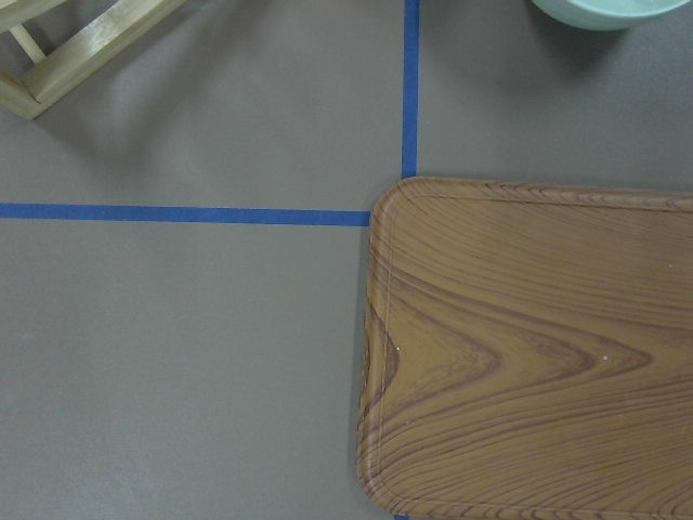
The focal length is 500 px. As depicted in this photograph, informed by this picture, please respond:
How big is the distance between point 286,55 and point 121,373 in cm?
23.6

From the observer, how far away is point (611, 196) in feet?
1.058

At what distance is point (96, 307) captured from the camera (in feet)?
1.087

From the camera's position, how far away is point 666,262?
31.8 cm

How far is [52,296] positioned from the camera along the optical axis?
0.332 meters

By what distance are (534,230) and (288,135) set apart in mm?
171

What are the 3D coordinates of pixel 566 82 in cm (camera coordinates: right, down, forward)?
(14.6, -12.0, 33.4)

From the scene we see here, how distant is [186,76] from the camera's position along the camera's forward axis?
0.337 metres

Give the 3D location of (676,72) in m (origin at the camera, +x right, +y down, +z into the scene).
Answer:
(0.220, -0.127, 0.334)

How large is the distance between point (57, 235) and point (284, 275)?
0.501 ft

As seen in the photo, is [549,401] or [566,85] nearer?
[549,401]

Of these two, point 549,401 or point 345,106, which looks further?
point 345,106

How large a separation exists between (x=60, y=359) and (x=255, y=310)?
0.433 ft

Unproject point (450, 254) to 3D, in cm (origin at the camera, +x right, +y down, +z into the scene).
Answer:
(6.6, -0.6, 32.2)

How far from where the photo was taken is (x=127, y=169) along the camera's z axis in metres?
0.335

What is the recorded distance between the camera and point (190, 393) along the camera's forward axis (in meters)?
0.329

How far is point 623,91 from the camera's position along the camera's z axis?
1.095 feet

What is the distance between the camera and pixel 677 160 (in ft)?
1.086

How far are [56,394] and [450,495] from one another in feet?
0.862

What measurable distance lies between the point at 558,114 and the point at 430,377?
0.193 metres
